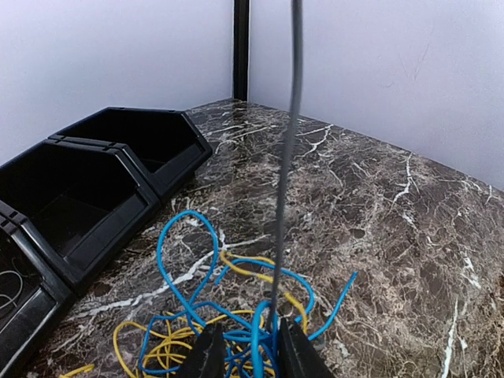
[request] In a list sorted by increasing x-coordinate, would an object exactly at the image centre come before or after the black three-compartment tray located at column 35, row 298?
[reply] After.
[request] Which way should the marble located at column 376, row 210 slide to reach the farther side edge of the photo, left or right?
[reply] Left.
